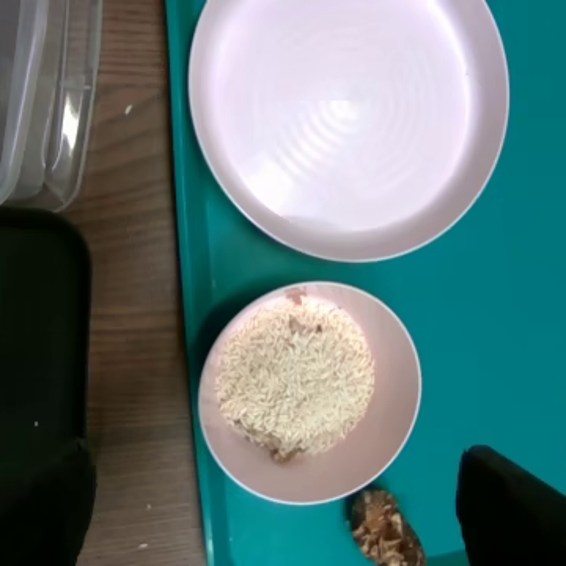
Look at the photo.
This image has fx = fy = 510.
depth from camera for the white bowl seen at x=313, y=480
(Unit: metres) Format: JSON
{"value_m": 0.29}
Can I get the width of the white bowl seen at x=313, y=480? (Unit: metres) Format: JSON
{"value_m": 0.12}
